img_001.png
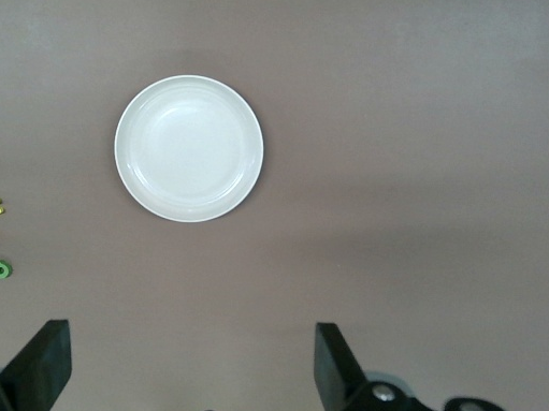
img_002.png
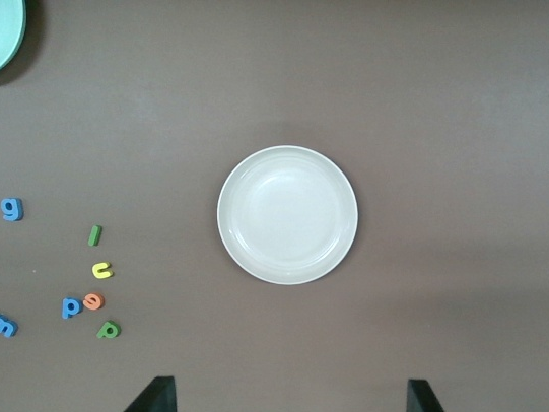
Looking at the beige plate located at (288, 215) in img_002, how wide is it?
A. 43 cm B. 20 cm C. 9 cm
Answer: B
